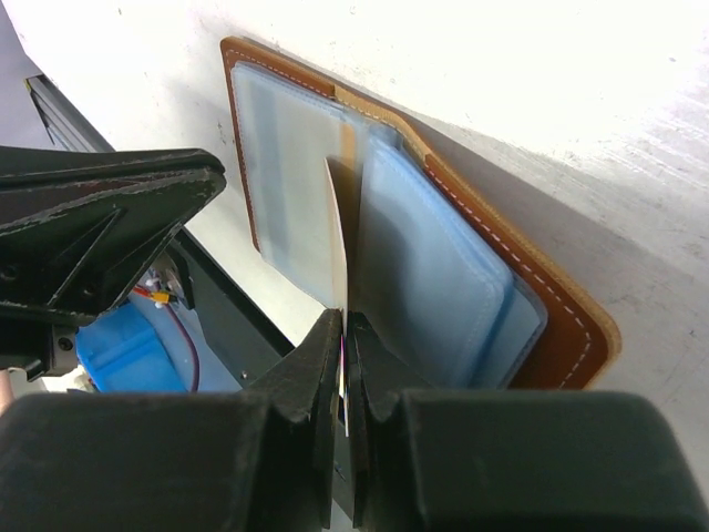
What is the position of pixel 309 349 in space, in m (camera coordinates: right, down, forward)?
(-0.010, 0.021, 0.105)

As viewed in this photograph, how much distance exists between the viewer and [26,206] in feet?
0.448

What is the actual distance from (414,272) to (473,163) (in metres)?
0.033

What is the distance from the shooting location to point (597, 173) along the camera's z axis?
86 mm

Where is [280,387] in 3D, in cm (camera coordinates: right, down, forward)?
(-1.3, 2.3, 8.1)

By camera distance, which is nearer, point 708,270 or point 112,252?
point 708,270

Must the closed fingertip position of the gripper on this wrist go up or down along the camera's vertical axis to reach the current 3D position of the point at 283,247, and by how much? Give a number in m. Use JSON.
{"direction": "up", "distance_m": 0.026}

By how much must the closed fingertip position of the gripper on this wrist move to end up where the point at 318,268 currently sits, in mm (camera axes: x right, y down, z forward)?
(-11, -17, 33)

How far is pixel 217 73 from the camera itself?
181mm

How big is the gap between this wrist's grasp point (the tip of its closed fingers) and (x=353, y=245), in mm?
26

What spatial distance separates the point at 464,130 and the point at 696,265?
0.055 m

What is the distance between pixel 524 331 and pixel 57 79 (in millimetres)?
500

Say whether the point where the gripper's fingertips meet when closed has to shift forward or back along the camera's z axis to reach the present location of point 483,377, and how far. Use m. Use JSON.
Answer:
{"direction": "back", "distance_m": 0.036}

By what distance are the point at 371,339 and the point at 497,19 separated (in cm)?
7.7

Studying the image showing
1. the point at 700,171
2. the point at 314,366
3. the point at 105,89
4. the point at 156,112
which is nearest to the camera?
the point at 700,171

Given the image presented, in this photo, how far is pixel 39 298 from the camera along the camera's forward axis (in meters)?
0.159

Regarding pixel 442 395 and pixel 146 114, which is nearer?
pixel 442 395

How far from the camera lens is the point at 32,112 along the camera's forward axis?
0.568m

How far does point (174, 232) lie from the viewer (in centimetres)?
17.6

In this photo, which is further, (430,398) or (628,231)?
(628,231)

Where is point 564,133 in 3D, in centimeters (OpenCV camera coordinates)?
(4.3, -2.6, 8.7)

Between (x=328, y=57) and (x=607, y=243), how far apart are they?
91mm

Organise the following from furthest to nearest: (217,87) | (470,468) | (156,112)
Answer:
(156,112), (217,87), (470,468)

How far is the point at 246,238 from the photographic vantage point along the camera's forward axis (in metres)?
0.246

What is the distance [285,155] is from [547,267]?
3.87 inches

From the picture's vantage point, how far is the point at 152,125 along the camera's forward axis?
0.274 meters

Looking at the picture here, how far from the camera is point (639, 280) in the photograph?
0.089 m
